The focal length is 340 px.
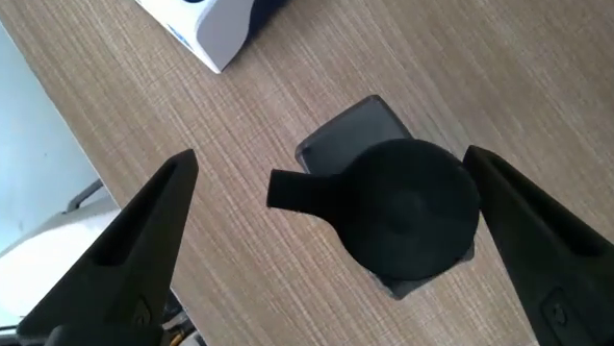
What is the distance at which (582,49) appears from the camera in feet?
0.648

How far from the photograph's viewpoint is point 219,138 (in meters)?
0.215

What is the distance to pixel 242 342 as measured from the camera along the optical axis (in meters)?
0.211

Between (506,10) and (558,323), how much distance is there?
0.627 feet

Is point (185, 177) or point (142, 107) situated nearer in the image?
point (185, 177)

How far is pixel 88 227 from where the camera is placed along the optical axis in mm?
759

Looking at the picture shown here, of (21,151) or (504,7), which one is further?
(21,151)

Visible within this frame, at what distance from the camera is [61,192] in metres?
1.042

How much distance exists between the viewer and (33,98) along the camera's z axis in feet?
3.480

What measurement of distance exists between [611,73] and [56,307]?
271mm

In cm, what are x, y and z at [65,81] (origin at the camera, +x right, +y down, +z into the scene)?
(-16.3, -6.2, 22.5)

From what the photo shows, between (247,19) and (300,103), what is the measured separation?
56 millimetres

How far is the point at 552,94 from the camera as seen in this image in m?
0.198

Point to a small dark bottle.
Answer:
(407,216)

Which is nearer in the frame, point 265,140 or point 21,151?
point 265,140

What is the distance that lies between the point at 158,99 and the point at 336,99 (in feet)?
0.377

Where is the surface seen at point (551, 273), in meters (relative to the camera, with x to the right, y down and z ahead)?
(0.056, 0.023, 0.078)

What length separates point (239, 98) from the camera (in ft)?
0.702
